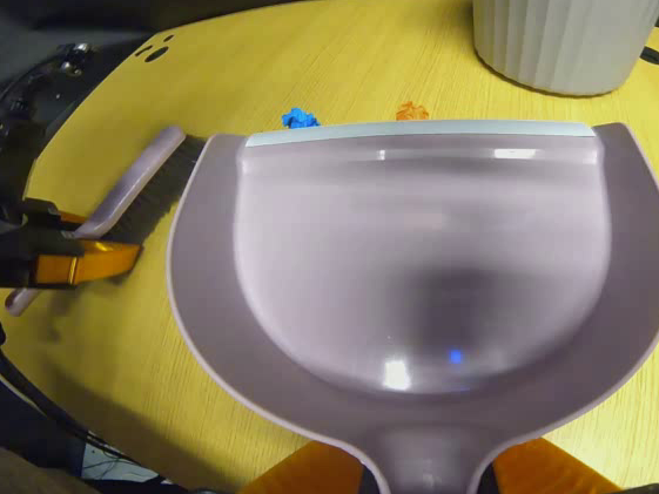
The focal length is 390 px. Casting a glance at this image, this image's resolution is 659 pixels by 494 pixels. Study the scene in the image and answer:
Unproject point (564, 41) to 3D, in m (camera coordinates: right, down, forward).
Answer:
(0.177, -0.196, 0.219)

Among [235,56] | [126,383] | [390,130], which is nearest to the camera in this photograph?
[390,130]

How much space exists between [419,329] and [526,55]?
285 mm

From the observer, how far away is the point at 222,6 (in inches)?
23.04

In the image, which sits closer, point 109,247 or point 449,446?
point 449,446

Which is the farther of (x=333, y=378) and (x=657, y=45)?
(x=657, y=45)

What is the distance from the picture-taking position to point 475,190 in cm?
16.3

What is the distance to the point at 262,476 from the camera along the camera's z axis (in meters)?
0.096

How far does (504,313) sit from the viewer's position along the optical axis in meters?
0.147

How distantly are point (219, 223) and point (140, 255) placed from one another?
0.615 ft

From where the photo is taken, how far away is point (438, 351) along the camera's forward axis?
15.2cm

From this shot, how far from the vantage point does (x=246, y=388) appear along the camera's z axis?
12.8 centimetres

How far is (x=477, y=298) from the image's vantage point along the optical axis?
0.153 m

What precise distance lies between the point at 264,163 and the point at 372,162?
0.193 feet

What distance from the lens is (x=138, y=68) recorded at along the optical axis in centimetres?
61.2

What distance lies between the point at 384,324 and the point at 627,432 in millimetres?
168

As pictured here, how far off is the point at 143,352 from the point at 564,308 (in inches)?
11.86

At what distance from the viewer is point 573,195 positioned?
0.149 m

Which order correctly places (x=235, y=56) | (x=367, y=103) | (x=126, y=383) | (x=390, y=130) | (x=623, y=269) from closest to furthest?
(x=623, y=269), (x=390, y=130), (x=126, y=383), (x=367, y=103), (x=235, y=56)

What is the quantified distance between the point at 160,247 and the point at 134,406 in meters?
0.158

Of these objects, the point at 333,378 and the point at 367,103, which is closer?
the point at 333,378

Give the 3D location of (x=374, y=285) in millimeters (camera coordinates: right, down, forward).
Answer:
(20, 20, 170)

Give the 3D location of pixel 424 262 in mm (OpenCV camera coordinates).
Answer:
(43, 8, 165)
